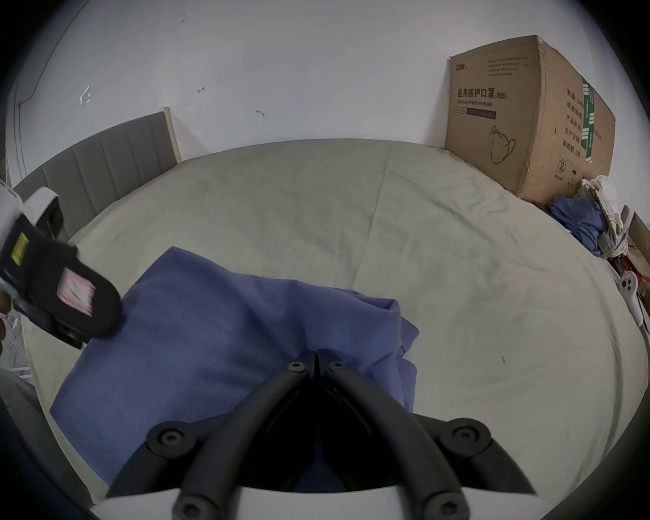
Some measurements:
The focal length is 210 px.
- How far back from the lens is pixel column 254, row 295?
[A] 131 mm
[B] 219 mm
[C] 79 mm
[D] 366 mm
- A
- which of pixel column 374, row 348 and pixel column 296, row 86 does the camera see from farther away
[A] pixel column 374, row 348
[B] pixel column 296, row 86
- B
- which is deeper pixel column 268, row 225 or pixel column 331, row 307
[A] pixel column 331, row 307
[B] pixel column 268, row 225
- B
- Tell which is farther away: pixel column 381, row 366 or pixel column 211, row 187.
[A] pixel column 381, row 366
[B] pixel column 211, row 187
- B
